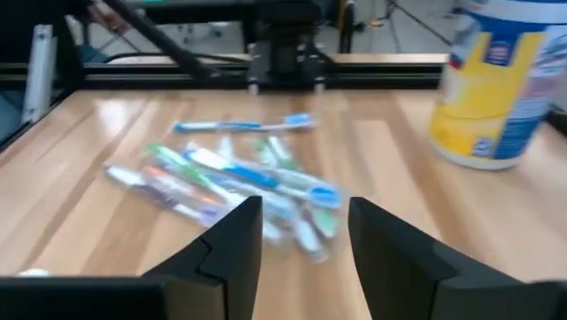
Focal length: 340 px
Input: How far is the point at column 65, row 234 from me, looking through this camera?
Output: 30.1 cm
Input: How much distance separates the camera from the point at column 355, row 214?
Output: 9.7 cm
Input: Kindly provide the distance between the point at column 355, row 214 and the point at column 518, row 139.
Output: 34.7 cm
Input: From where the camera stands, is the point at column 476, row 155 or the point at column 511, row 65 closer?
Output: the point at column 511, row 65
Input: What's the as-the-crow-flies distance from the point at column 305, row 193 to the point at column 174, row 180?
Output: 13.9 cm
Input: If I'm looking through this camera, how far away is the point at column 518, row 139?
Output: 35.7 cm
